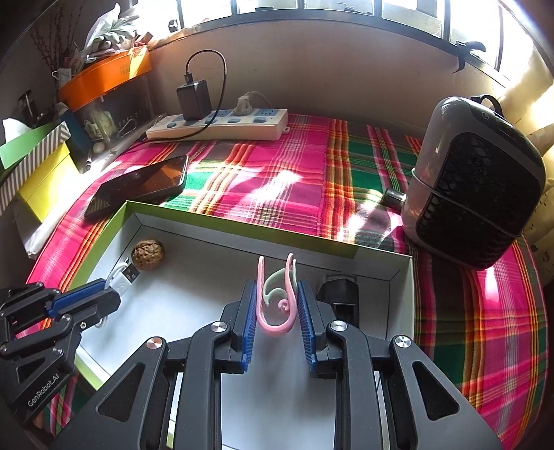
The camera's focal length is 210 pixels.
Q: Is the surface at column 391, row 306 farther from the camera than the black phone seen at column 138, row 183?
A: no
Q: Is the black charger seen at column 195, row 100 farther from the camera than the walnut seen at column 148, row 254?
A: yes
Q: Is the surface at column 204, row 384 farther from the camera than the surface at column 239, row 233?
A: no
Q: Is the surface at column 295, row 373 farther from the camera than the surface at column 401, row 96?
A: no
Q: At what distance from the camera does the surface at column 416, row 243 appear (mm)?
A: 156
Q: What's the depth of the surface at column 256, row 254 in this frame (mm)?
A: 162
